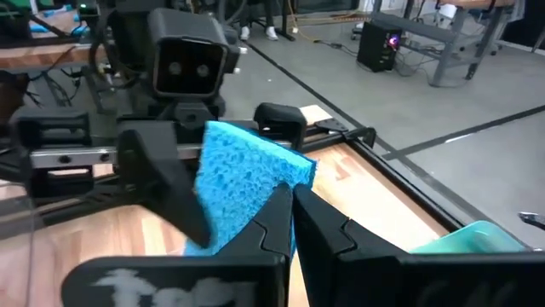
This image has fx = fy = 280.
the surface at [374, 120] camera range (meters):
2.37
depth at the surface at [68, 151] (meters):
0.16
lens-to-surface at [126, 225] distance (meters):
0.44
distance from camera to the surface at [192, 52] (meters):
0.17
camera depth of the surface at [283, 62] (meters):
3.49
